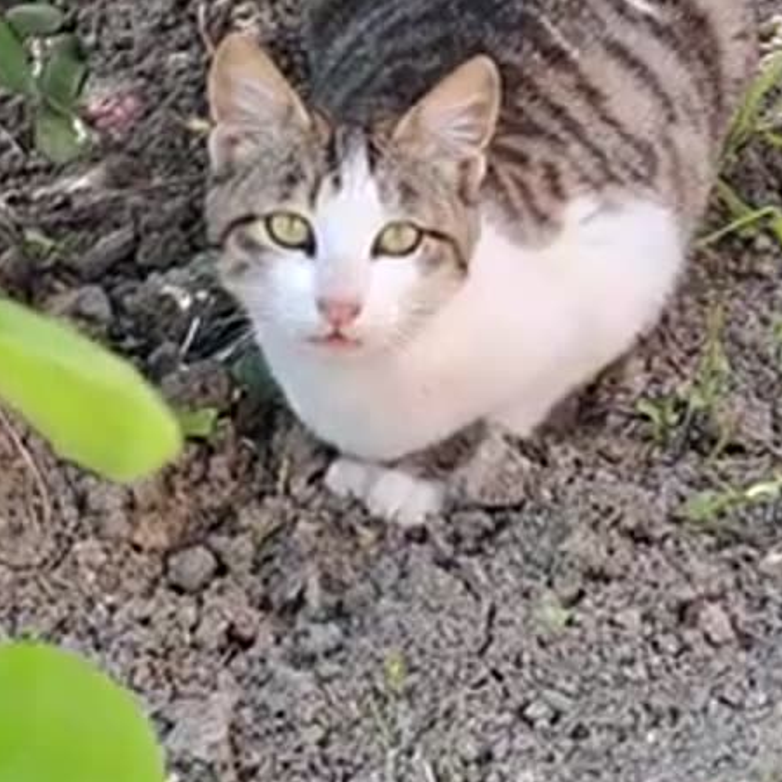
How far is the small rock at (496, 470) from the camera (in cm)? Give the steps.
Opposite edges: (450, 478), (532, 477)
Physical size: about 7.6 cm
Apparent size = sqrt((532 - 450)^2 + (478 - 477)^2) = 82 px
Focal length: about 2800 px
Distance = focal length * physical size / apparent size = 2800 * 7.6 / 82 = 259.5 cm
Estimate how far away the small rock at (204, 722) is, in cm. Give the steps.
Opposite edges: (163, 712), (234, 712)
Physical size: about 5.9 cm
Apparent size = 234 - 163 = 71 px
Distance = focal length * physical size / apparent size = 2800 * 5.9 / 71 = 232.7 cm
